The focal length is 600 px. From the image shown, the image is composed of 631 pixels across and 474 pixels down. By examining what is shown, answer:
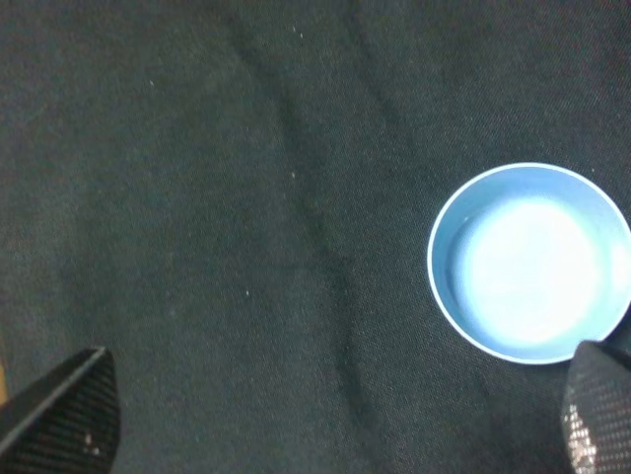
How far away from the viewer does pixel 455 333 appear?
39.4 cm

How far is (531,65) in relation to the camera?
414 millimetres

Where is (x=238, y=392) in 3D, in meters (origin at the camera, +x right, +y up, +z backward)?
(-0.052, -0.107, -0.406)

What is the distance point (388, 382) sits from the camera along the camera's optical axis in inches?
15.53

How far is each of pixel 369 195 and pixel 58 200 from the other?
0.23m

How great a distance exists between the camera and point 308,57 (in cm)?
43.6

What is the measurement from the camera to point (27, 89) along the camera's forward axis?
1.520 ft

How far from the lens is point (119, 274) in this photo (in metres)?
0.43

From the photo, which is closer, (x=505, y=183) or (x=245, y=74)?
(x=505, y=183)

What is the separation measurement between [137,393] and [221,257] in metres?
0.11

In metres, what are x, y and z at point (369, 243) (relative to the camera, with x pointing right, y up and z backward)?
(0.037, -0.006, -0.409)

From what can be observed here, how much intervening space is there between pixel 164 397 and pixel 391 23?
307 millimetres

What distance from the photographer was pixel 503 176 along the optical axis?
357 mm

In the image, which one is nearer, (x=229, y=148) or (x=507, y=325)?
(x=507, y=325)

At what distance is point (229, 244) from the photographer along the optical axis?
422mm

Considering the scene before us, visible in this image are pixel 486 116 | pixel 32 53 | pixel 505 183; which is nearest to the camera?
pixel 505 183

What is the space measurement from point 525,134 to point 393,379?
0.19 m

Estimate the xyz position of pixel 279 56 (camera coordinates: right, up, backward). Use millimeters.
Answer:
(-26, 129, -439)

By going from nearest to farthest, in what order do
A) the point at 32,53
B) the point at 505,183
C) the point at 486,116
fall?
the point at 505,183, the point at 486,116, the point at 32,53

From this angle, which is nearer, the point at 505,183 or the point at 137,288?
the point at 505,183

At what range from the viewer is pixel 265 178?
0.43 m

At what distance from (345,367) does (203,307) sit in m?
0.11

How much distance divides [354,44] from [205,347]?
238 millimetres
